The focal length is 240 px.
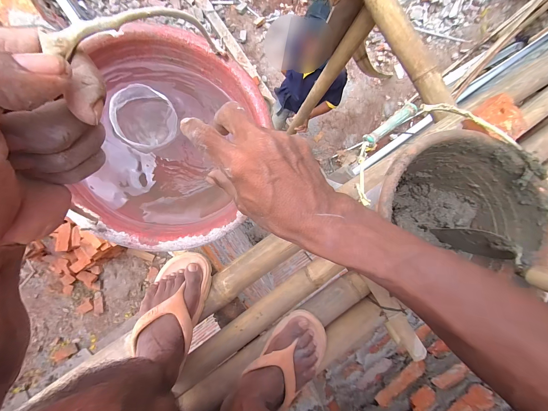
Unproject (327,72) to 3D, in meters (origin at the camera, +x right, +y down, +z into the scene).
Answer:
(0.211, -0.525, 0.956)

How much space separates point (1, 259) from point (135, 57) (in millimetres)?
254

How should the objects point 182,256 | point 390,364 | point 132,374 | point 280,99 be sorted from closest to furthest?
1. point 132,374
2. point 182,256
3. point 390,364
4. point 280,99

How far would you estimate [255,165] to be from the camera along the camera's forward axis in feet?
0.599

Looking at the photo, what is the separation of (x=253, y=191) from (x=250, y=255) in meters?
0.336

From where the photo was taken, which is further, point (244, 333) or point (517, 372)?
point (244, 333)

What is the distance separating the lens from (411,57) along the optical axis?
0.586m

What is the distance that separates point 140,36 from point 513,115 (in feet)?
2.186

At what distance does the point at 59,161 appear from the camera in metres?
0.131

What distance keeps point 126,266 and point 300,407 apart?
7.319 ft

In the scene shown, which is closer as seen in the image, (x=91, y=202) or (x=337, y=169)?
(x=91, y=202)

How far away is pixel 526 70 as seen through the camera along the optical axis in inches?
20.84

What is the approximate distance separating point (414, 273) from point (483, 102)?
0.554 metres

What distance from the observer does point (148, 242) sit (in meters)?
0.261

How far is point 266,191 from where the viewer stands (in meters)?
0.186

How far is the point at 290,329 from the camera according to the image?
18.42 inches

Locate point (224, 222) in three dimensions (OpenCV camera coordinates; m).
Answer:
(-0.057, 0.020, 0.282)

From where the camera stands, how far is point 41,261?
2083mm

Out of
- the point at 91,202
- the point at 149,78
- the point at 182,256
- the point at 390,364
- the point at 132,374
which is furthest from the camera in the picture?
the point at 390,364

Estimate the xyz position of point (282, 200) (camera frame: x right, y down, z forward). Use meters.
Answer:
(0.007, -0.004, 0.187)

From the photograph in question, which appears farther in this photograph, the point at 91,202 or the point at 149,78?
the point at 149,78

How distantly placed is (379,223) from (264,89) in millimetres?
2572

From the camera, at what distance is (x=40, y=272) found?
2101 millimetres
